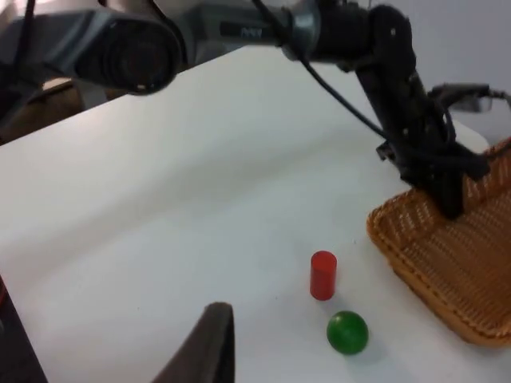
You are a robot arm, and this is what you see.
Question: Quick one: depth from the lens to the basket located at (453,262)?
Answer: Roughly 23.4 inches from the viewpoint.

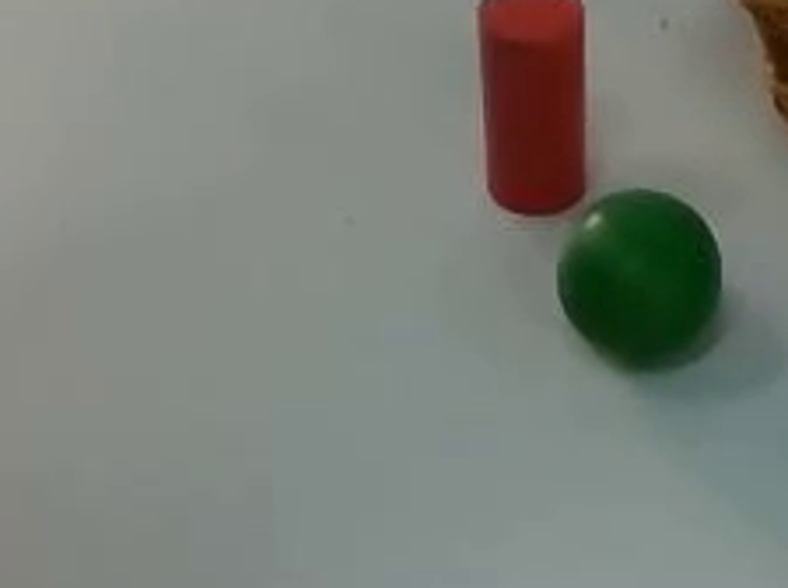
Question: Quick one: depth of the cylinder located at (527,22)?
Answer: Roughly 22.7 inches from the viewpoint.

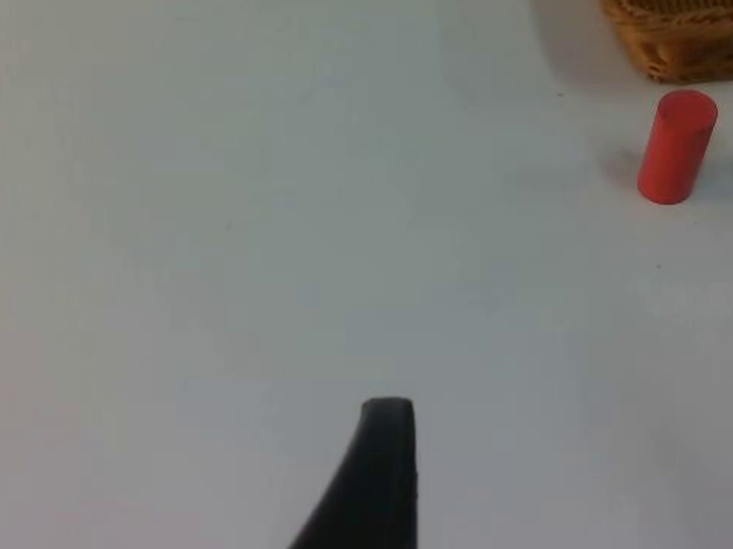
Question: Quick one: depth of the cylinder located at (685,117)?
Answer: Roughly 18.5 inches from the viewpoint.

